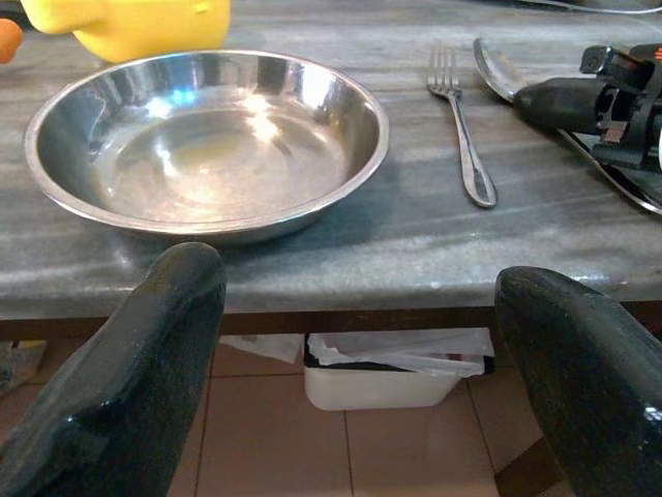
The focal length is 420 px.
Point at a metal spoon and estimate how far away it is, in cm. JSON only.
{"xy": [502, 77], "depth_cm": 29.3}
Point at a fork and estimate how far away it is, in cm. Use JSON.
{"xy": [442, 71], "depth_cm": 31.6}
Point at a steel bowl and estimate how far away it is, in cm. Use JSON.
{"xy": [223, 145], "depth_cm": 23.1}
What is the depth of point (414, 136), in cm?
25.4
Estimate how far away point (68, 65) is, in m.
0.275
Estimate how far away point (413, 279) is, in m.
0.179
